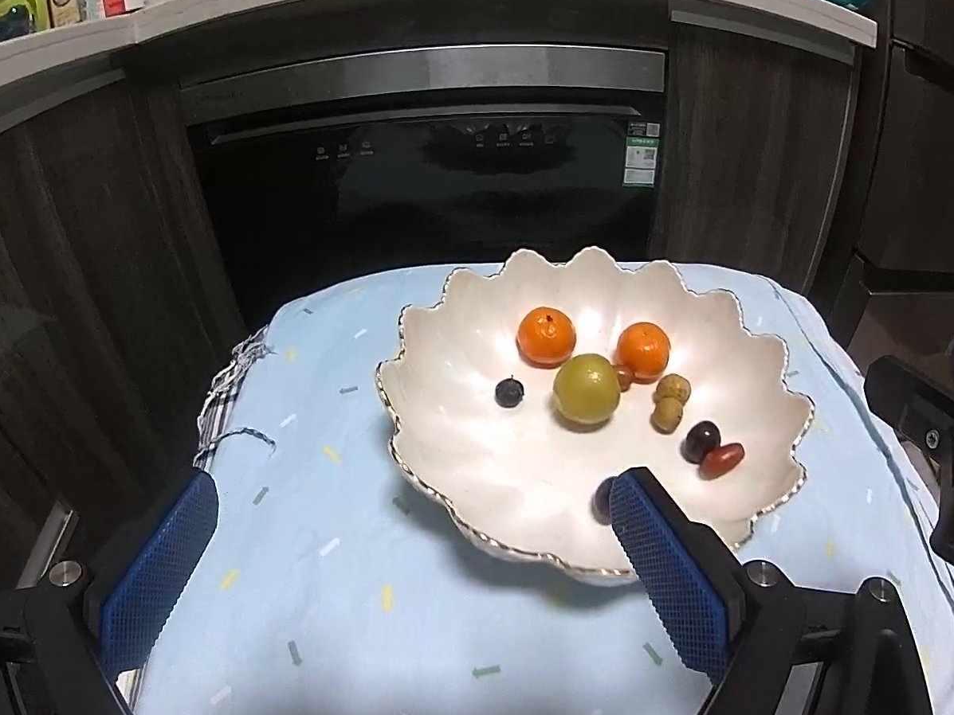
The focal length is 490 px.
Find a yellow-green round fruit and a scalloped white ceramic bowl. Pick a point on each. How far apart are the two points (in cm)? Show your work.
Yellow-green round fruit: at (585, 389), depth ≈ 30.2 cm
Scalloped white ceramic bowl: at (519, 479), depth ≈ 29.4 cm
Difference across the image ≈ 7.2 cm
Depth difference = 30.2 - 29.4 = 0.8 cm
Straight-line distance = sqrt(difference across the image^2 + depth difference^2) = sqrt(7.2^2 + 0.8^2) = 7.2 cm
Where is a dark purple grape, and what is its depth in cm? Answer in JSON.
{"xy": [704, 436], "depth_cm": 27.3}
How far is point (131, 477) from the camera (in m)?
0.47
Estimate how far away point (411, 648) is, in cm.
22.0
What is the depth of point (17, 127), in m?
0.29
